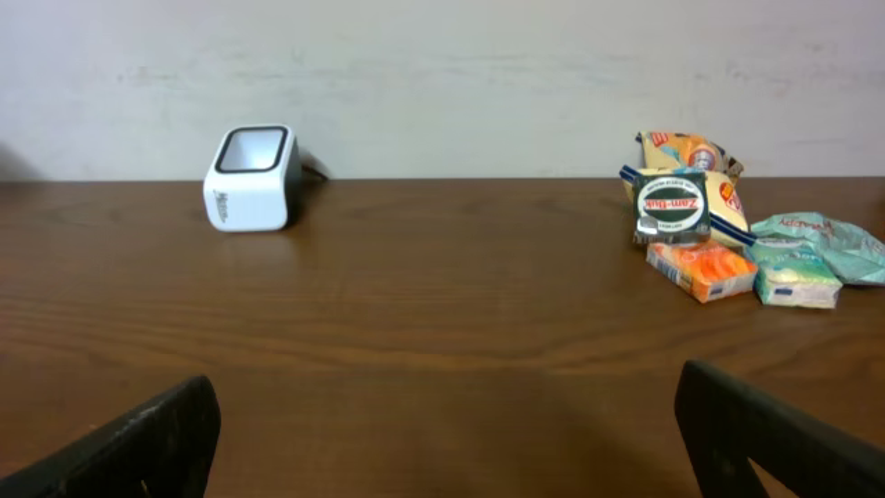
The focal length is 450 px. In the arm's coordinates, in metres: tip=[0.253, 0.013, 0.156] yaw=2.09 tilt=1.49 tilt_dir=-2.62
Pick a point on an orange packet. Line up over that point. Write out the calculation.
Orange packet: at (705, 269)
Spot straight below the gripper: below the image
Error right in the image: about 0.221 m
Error up in the image: about 0.256 m
Image right, in the arm's axes = (cos(yaw), sin(yaw)) = (cos(2.09), sin(2.09)) = (-0.496, 0.868)
Image up, in the arm's axes = (-sin(yaw), cos(yaw)) = (-0.868, -0.496)
Move = error right * image right + error up * image up = 0.221 * (-0.496, 0.868) + 0.256 * (-0.868, -0.496) = (-0.332, 0.065) m
Goal = tip + move = (0.253, 0.013) + (-0.332, 0.065) = (-0.079, 0.078) m
Distance to move = sqrt((-0.332)^2 + 0.065^2) = 0.338 m
Lined up to begin with (within 0.02 m)? 0.338 >= 0.02, so no
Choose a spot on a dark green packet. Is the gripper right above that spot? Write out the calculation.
Dark green packet: at (671, 208)
Spot straight below the gripper: below the image
Error right in the image: about 0.211 m
Error up in the image: about 0.315 m
Image right, in the arm's axes = (cos(yaw), sin(yaw)) = (cos(2.09), sin(2.09)) = (-0.496, 0.868)
Image up, in the arm's axes = (-sin(yaw), cos(yaw)) = (-0.868, -0.496)
Move = error right * image right + error up * image up = 0.211 * (-0.496, 0.868) + 0.315 * (-0.868, -0.496) = (-0.378, 0.027) m
Goal = tip + move = (0.253, 0.013) + (-0.378, 0.027) = (-0.125, 0.040) m
Distance to move = sqrt((-0.378)^2 + 0.027^2) = 0.379 m
Lined up (within 0.02 m)? 0.379 >= 0.02, so no
